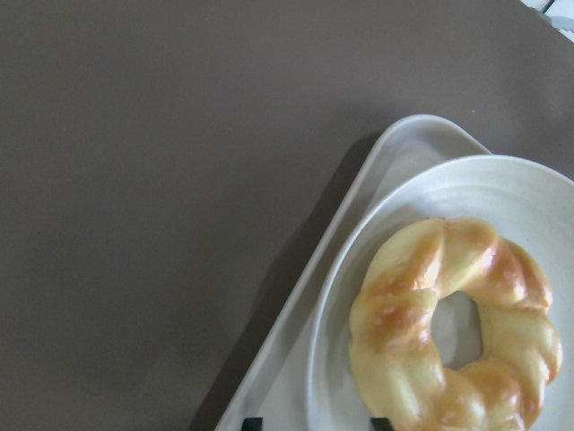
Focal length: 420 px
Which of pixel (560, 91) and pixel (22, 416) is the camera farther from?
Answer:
pixel (560, 91)
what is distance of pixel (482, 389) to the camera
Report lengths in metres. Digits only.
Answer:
0.179
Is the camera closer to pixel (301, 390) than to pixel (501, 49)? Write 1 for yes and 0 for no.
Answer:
1
